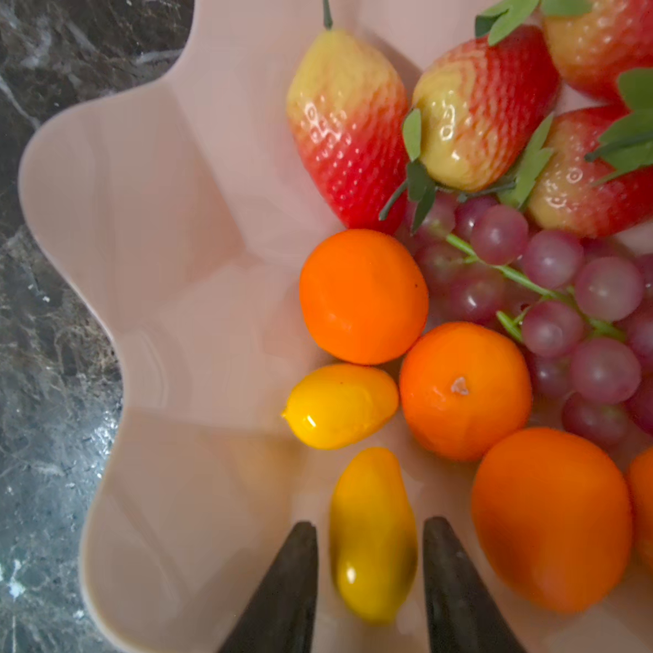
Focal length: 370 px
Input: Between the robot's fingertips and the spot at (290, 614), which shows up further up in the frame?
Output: the robot's fingertips
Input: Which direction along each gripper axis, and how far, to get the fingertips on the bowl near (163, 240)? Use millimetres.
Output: 60 millimetres left, 59 millimetres up, 47 millimetres forward
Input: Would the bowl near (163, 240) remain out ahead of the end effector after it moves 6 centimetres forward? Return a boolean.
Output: false
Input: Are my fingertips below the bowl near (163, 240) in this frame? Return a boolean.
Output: true
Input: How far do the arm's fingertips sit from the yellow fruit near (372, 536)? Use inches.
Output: 0.3 inches
